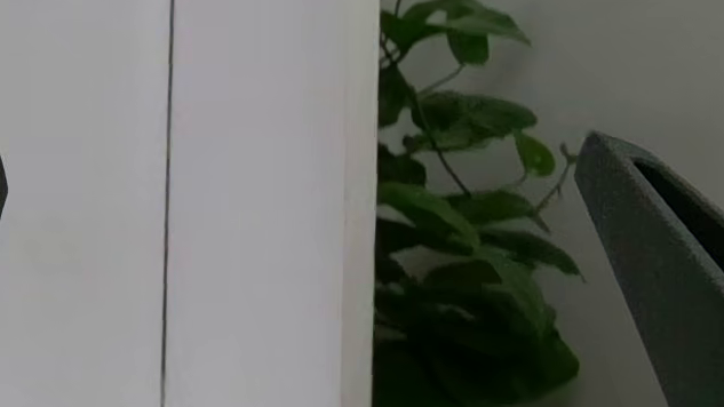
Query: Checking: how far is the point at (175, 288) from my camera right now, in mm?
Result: Around 866 millimetres.
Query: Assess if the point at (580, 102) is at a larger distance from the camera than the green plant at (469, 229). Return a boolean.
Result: True
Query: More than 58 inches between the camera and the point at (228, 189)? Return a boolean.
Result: False
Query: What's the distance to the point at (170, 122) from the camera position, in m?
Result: Around 0.876 metres.
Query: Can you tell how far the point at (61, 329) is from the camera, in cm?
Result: Around 83.3 centimetres.
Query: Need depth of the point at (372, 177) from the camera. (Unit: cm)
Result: Around 59.1 centimetres.
